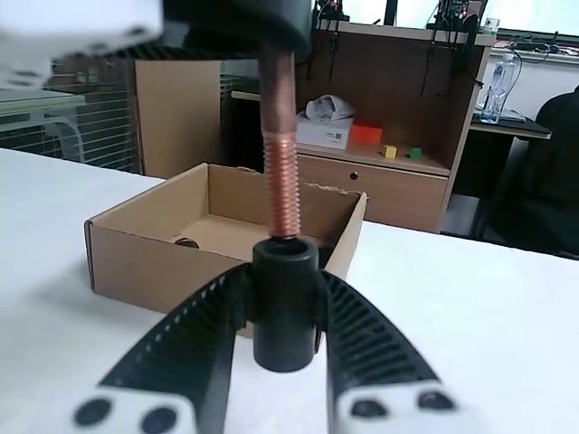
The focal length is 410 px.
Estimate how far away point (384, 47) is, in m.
1.300
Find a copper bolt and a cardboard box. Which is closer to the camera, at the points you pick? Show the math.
Copper bolt: at (276, 61), depth ≈ 11.7 cm
Cardboard box: at (212, 205), depth ≈ 39.1 cm
Depths: 11.7 < 39.1
Closer to the camera: copper bolt
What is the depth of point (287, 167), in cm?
12.2
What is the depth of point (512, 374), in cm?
23.9
